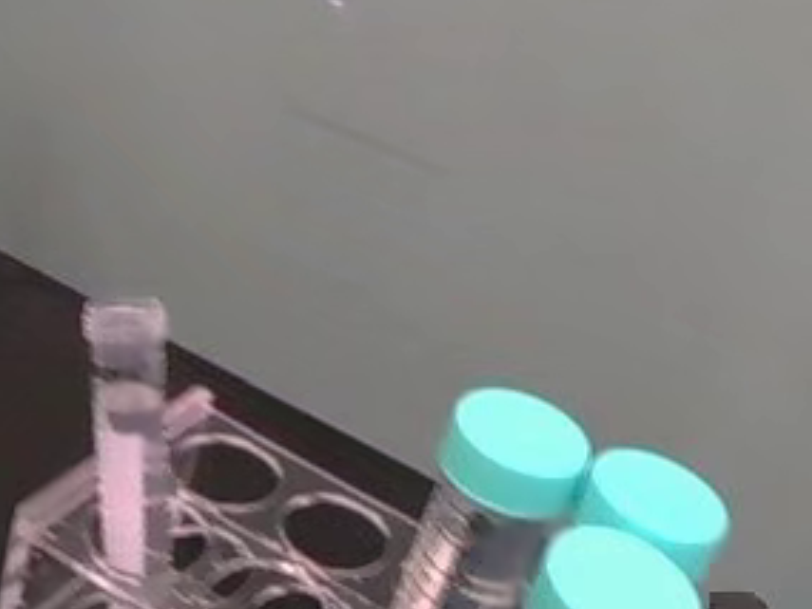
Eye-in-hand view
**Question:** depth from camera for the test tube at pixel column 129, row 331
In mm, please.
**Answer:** 257 mm

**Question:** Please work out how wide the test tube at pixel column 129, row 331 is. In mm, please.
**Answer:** 16 mm

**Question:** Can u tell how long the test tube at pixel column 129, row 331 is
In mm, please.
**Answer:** 70 mm

